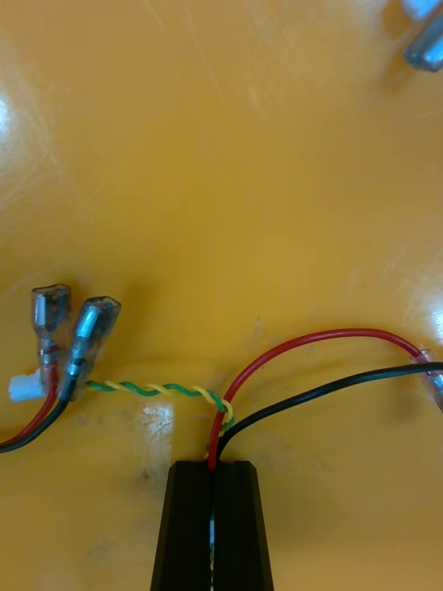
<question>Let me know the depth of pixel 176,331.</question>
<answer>8 centimeters</answer>
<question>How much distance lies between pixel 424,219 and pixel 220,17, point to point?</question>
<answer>5 centimeters</answer>
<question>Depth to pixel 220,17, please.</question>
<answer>6 centimeters</answer>
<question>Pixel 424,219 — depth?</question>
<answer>7 centimeters</answer>
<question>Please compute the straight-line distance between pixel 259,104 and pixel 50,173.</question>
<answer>4 centimeters</answer>
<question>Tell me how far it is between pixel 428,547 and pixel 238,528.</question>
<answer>8 centimeters</answer>
